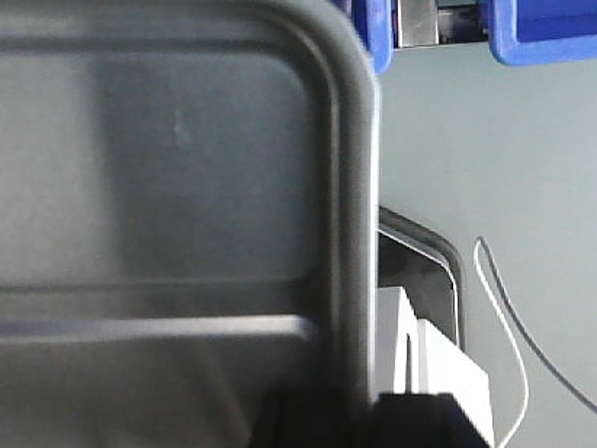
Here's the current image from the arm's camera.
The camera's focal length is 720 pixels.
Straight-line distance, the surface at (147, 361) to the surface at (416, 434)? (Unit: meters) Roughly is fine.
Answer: 0.05m
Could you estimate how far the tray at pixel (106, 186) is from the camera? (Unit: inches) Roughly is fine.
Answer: 5in
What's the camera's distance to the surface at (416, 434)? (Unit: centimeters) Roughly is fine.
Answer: 10cm
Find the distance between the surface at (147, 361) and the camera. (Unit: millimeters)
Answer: 129mm
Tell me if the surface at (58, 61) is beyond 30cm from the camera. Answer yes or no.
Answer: no
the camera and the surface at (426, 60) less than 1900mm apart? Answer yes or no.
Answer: yes
